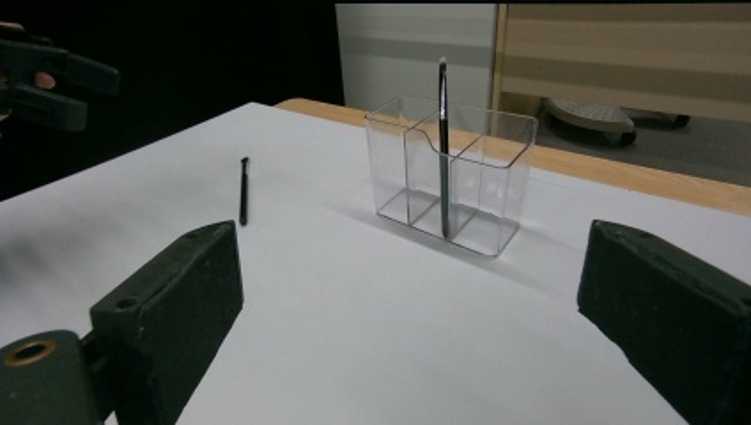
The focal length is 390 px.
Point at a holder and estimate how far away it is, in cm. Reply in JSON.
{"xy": [491, 135], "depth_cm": 31.8}
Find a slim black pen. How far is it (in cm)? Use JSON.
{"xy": [445, 108], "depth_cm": 32.9}
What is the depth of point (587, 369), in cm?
23.1
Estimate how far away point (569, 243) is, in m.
0.323
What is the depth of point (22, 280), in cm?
34.3
